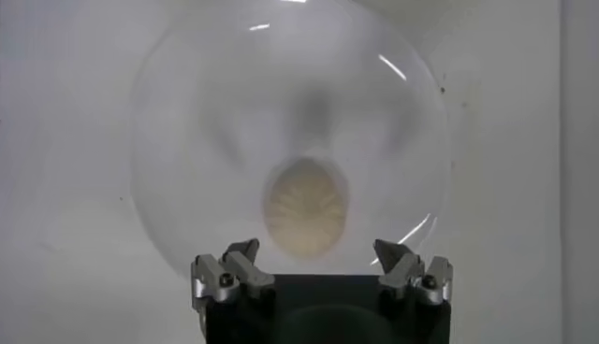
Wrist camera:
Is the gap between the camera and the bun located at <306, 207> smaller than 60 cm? Yes
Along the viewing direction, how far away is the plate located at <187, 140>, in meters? 0.292 m.
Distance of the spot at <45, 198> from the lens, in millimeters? It's 284 mm away.
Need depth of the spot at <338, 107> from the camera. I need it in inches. About 12.3 in from the camera.
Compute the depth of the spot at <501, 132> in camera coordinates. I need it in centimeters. I'd say 34.2 cm.
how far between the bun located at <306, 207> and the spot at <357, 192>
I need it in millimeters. About 54 mm, straight-line.
